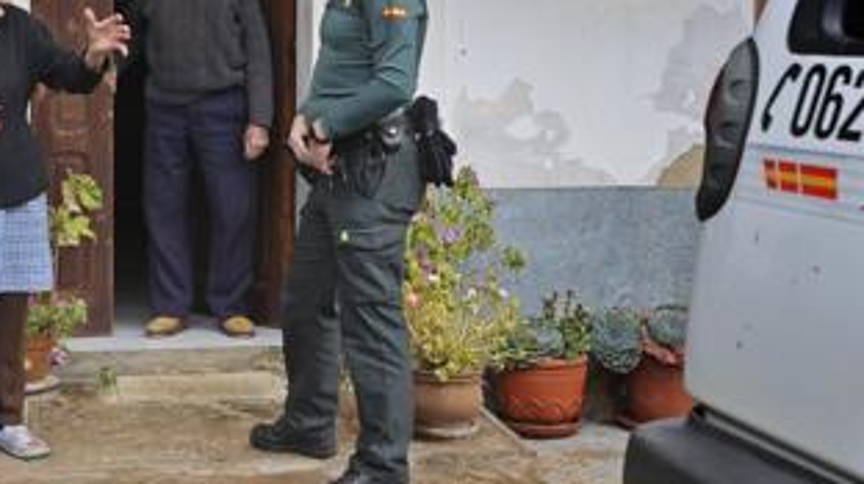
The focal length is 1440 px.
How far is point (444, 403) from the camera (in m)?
4.80
